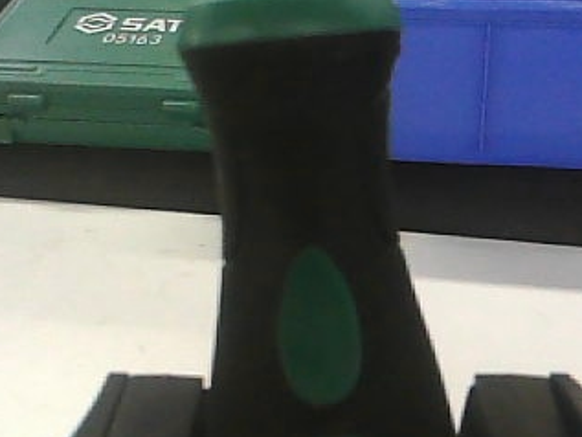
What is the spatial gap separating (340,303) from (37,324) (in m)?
0.735

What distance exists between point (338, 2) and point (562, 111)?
731mm

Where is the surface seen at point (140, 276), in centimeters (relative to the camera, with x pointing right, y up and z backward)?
(-13.4, -5.2, -82.6)

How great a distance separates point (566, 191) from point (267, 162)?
76.5cm

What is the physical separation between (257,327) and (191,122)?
783 mm

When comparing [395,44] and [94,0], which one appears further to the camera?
[94,0]

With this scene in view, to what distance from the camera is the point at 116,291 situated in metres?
0.814

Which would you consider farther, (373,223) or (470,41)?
(470,41)

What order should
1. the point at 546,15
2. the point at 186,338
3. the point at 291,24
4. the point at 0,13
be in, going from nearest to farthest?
the point at 291,24, the point at 546,15, the point at 186,338, the point at 0,13

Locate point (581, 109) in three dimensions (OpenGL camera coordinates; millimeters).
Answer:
(252, 95, -776)

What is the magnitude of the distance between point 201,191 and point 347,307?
0.800 metres

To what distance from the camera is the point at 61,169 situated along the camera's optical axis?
0.922 metres

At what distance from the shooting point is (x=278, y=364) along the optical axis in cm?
9.6

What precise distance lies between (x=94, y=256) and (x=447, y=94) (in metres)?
0.355

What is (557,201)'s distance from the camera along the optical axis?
32.07 inches

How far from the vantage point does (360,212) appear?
0.319 ft

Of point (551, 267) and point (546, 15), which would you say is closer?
point (546, 15)

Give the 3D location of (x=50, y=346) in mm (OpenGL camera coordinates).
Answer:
(-198, -105, -770)

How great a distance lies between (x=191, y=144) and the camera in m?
0.891

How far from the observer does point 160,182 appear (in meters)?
0.899

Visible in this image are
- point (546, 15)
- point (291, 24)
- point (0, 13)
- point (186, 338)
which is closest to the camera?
point (291, 24)

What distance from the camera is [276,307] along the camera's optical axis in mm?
96

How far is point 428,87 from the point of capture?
79.7 cm
